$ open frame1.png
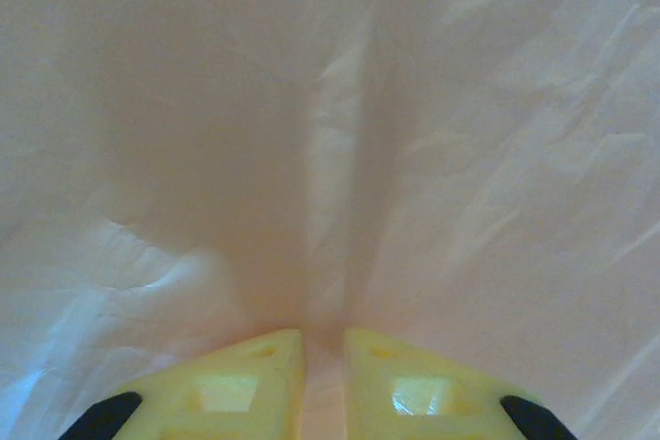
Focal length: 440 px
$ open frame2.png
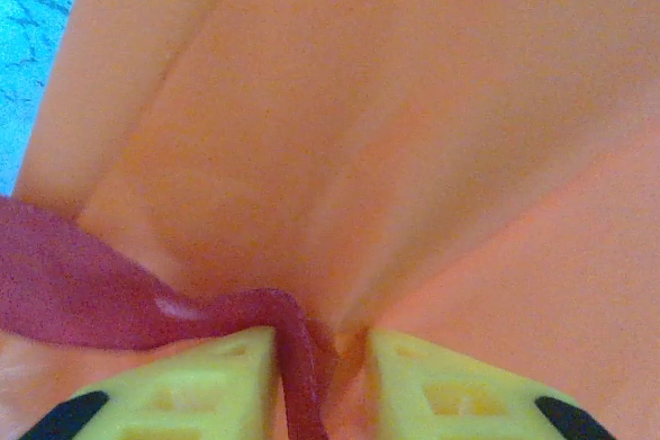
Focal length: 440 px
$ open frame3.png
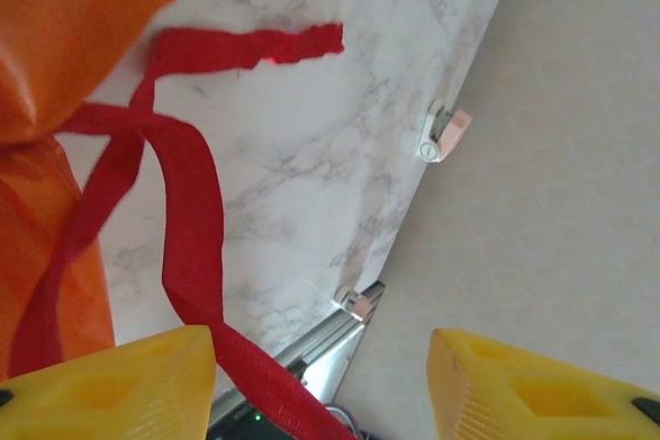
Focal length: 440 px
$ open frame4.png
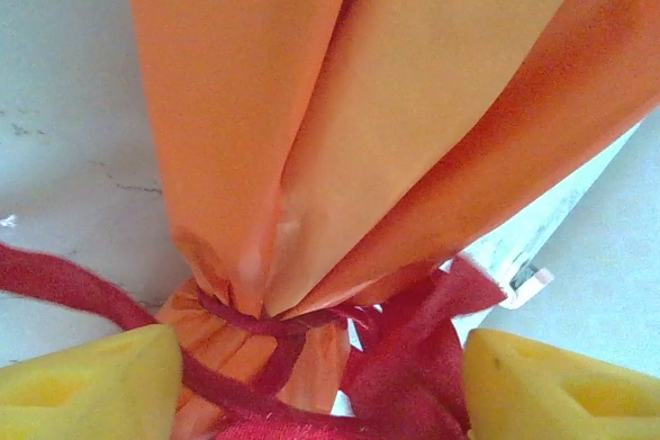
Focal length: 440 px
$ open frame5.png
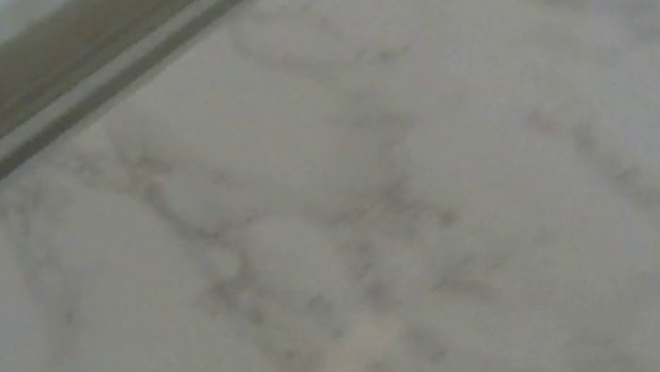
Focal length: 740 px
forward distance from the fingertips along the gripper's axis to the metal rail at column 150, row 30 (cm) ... 27.7
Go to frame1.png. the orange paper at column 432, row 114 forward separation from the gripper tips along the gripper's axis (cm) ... 1.0
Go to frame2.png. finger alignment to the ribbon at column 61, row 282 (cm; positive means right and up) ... [-5.4, 1.6]
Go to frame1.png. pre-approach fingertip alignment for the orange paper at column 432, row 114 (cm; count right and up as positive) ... [2.0, 4.9]
